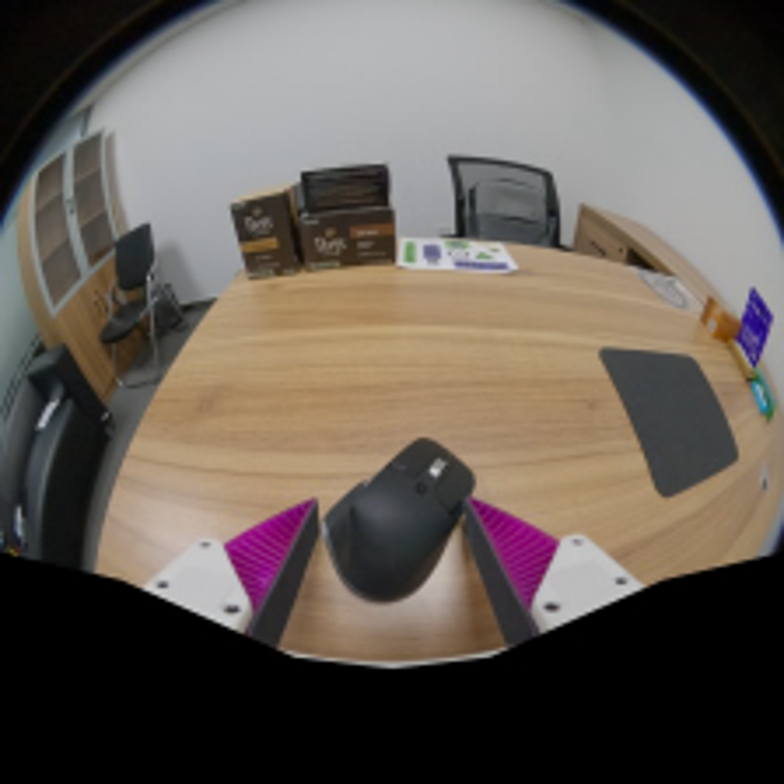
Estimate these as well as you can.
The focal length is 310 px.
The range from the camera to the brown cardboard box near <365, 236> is 42.7 centimetres.
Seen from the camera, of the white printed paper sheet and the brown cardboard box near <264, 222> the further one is the white printed paper sheet.
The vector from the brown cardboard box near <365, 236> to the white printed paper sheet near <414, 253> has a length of 10.4 centimetres.
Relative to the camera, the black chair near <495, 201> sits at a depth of 78.7 centimetres.
